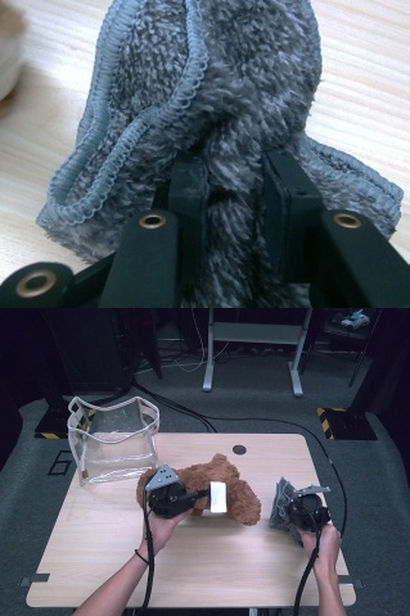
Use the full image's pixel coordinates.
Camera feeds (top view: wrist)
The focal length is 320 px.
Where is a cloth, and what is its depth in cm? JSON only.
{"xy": [223, 84], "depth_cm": 9.1}
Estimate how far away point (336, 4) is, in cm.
25.3
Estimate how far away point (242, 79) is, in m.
0.095
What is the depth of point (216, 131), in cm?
9.5
